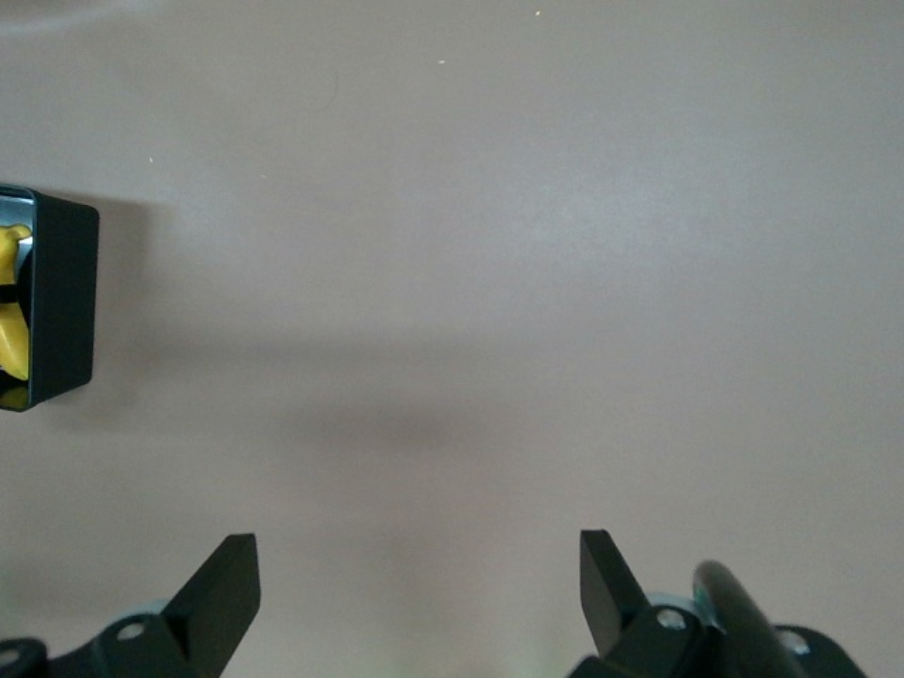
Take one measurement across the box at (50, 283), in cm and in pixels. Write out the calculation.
Real span ≈ 22.6 cm
Opposite edges: (50, 197), (50, 399)
Span in the image = 399 - 197 = 202 px
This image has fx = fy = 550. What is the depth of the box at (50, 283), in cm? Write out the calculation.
Distance = focal length * real span / span in the image = 550 * 22.6 / 202 = 61.5 cm
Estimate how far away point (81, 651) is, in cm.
10.5
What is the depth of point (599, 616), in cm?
13.3
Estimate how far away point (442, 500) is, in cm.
66.6
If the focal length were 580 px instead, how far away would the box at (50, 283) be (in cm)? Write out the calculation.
Distance = focal length * real span / span in the image = 580 * 22.6 / 202 = 64.9 cm
